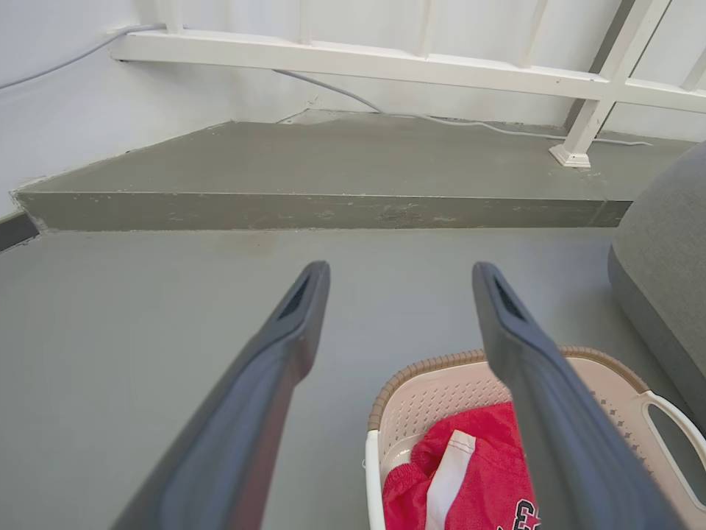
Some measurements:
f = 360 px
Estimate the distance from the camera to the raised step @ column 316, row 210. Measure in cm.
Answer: 61.6 cm.
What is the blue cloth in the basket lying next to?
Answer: The cloth is red, not blue.
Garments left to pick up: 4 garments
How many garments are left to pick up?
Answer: 4 garments
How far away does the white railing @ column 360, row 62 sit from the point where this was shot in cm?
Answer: 56.9 cm.
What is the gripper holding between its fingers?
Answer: The gripper is open and holding nothing between its fingers.
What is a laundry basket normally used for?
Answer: It is used for holding and carrying clothes, often before or after washing.
